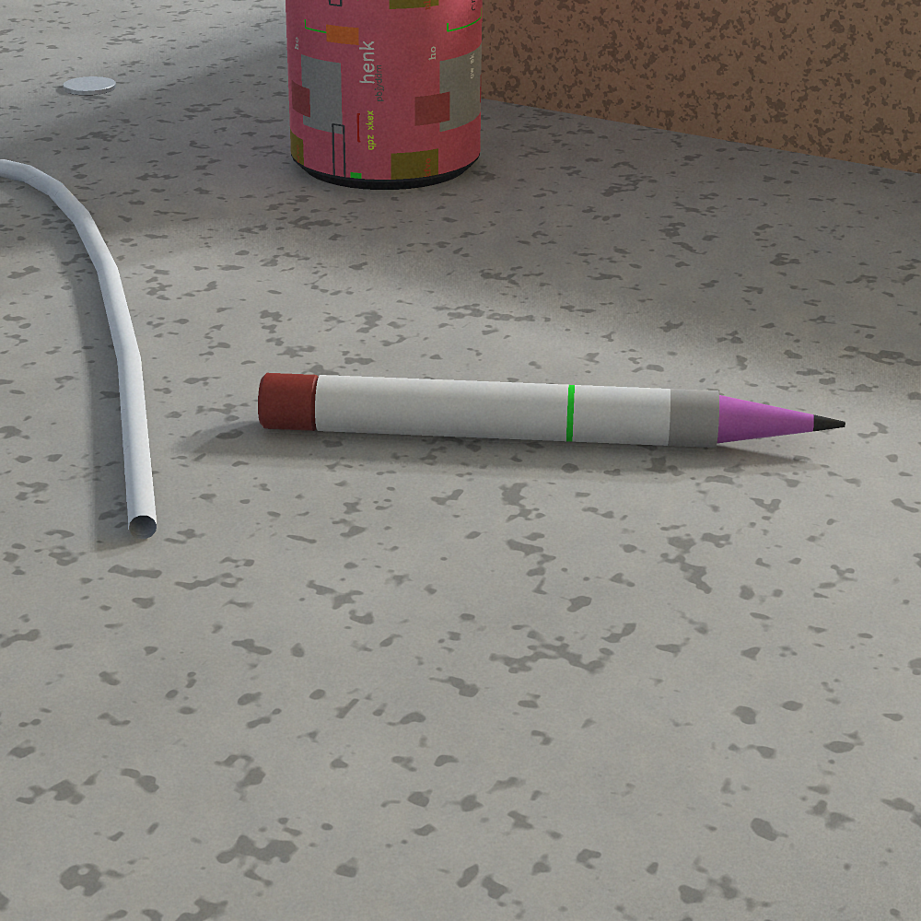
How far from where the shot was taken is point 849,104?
632mm

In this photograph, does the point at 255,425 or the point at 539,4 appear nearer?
the point at 255,425

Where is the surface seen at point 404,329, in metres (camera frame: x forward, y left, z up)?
(0.502, 0.015, 0.036)

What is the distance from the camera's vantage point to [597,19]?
26.38 inches

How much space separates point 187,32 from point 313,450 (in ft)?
1.37

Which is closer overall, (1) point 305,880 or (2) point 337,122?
(1) point 305,880

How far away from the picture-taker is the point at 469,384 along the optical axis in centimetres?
43.7

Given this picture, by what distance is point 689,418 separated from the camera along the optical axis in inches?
16.92

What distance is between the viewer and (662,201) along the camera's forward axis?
601 millimetres

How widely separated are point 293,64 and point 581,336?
6.70 inches

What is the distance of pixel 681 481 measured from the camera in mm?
422

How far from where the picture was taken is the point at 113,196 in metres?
0.60

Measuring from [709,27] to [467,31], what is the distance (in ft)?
0.34

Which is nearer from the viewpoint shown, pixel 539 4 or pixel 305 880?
pixel 305 880

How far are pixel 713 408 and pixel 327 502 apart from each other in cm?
9.5

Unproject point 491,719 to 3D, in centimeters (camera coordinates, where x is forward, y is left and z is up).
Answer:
(33.7, -0.6, -4.8)

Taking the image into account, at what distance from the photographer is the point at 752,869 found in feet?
0.98

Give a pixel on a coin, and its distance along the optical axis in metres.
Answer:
(89, 86), 0.713 metres
